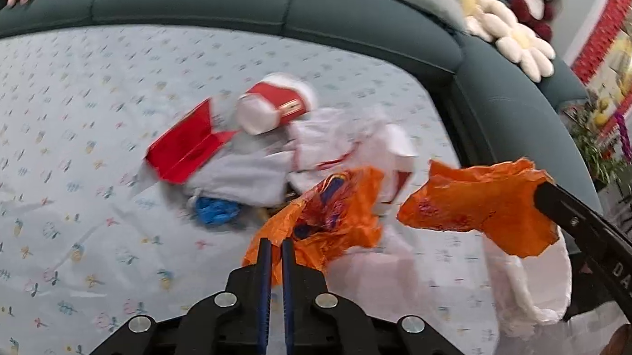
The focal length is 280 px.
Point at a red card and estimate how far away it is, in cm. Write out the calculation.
Location: (183, 149)
Opposite edges: (174, 125), (204, 162)
Size in the image = √((204 - 174)² + (162 - 125)²) = 48 px
Physical size ≈ 4.9 cm
Distance from the camera = focal length · physical size / size in the image = 280 · 4.9 / 48 = 28.6 cm
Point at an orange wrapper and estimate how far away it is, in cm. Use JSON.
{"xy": [332, 219], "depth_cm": 17.4}
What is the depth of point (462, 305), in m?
0.245
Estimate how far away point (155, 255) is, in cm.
23.3
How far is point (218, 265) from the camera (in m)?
0.240
